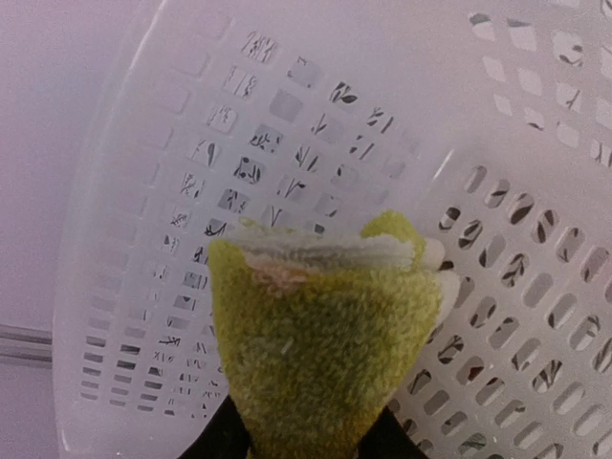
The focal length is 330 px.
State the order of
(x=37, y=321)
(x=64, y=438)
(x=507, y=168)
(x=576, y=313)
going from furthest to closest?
(x=37, y=321), (x=64, y=438), (x=507, y=168), (x=576, y=313)

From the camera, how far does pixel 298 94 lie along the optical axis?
8.2 cm

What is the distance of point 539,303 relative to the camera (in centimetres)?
7.4

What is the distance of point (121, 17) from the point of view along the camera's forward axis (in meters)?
0.206

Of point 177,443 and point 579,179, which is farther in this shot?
point 177,443

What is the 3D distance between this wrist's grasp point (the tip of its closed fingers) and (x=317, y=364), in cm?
4.5

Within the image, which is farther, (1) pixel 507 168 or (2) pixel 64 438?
(2) pixel 64 438

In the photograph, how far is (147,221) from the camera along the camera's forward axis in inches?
3.44

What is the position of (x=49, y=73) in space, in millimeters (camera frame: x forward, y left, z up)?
(191, 208, 125)

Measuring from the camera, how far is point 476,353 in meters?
0.085

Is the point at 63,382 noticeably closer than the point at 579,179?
No

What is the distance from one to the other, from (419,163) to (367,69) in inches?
1.45

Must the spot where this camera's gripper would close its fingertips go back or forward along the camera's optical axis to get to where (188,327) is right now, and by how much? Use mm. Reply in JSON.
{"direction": "forward", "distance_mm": 17}

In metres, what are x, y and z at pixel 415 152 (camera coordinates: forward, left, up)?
(0.099, -0.036, 0.023)

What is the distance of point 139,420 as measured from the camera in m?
0.128

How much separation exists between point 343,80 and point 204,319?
92 mm

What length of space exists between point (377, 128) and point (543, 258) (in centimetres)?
6.3

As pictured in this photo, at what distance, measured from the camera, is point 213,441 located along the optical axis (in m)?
0.059

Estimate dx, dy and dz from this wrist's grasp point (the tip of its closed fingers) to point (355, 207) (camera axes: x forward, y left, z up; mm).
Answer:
(11, -17, 57)

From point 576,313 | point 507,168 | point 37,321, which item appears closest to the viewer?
point 576,313

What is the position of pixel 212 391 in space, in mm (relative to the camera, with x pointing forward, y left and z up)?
(133, 41, -76)

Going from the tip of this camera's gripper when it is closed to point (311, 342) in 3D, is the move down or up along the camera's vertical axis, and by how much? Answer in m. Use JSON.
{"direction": "up", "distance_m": 0.030}

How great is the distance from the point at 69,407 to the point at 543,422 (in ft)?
0.628

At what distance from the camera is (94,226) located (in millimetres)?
84

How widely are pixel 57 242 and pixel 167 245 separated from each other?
9.97 inches

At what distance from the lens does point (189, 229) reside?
0.093 metres
